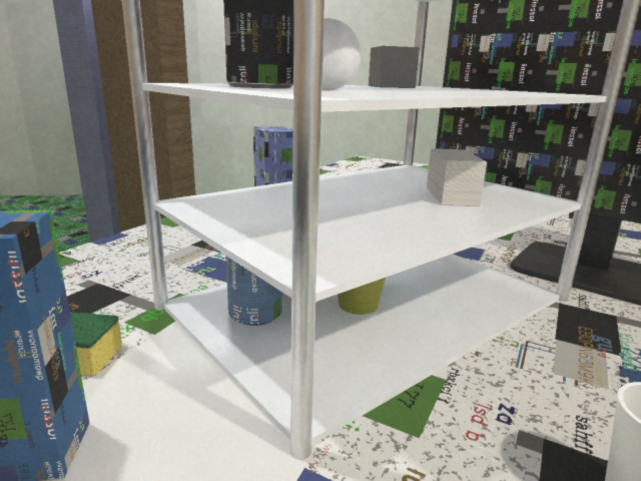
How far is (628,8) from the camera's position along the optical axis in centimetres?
54.1

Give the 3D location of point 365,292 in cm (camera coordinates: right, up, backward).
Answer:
(5.7, -6.6, -58.6)

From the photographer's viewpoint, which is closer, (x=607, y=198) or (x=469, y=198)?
(x=469, y=198)

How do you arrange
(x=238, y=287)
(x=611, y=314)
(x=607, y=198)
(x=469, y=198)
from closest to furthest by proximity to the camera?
(x=238, y=287) → (x=469, y=198) → (x=611, y=314) → (x=607, y=198)

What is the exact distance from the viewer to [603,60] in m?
0.686

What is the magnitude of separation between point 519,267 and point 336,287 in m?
0.518

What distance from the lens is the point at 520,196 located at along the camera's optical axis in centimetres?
65.1

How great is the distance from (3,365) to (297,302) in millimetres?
210

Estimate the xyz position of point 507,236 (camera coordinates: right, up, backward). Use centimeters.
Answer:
(38.6, 0.7, -94.1)

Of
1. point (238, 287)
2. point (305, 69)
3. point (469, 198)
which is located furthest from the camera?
point (469, 198)

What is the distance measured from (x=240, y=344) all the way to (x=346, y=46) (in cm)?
34.0

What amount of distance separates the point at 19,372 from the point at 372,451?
0.282 meters

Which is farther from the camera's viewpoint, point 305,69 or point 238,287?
point 238,287

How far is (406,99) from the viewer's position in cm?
34.9

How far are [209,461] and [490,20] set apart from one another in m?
0.776

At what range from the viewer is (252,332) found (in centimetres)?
55.5

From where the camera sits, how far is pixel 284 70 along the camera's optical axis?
480mm

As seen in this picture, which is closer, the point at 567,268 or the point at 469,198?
the point at 469,198

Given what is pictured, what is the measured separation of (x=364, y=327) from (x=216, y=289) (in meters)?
0.226

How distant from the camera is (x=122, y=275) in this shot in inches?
28.10

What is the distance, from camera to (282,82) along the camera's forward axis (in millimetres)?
482

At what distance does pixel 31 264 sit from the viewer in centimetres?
31.3

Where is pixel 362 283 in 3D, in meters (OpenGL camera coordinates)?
(0.035, -0.035, -0.379)
